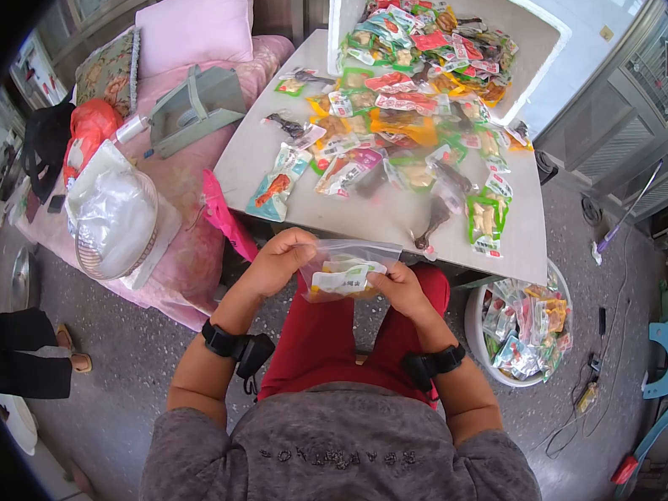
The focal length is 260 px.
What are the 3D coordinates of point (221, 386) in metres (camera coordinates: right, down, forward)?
(-0.165, 0.191, 0.306)

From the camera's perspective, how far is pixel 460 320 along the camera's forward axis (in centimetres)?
85.9

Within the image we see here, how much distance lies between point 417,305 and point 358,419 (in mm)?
184

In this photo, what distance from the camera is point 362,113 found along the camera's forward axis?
1.763 feet

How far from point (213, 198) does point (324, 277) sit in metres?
0.305

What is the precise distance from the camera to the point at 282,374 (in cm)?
44.6

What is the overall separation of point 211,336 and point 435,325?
312 millimetres

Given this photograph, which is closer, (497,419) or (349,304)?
(497,419)

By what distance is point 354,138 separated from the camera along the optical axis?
49.4cm

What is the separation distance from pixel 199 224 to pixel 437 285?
0.564m

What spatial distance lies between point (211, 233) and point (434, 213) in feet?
1.738

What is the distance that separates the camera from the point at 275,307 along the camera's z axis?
0.885 metres

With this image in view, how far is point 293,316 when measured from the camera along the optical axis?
1.558 feet

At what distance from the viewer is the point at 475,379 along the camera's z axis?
12.05 inches

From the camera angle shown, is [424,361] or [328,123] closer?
[424,361]

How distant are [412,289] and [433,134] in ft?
1.230

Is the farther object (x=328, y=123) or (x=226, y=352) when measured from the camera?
(x=328, y=123)

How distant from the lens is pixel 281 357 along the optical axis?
459 millimetres

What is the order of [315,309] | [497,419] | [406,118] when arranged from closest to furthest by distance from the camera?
[497,419] → [315,309] → [406,118]

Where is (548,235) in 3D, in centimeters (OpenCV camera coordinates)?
(107.5, -7.8, 96.7)

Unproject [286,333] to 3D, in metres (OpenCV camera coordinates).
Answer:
(-0.094, 0.159, 0.472)

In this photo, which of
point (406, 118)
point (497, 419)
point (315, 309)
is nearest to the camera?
point (497, 419)

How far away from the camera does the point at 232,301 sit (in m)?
0.304
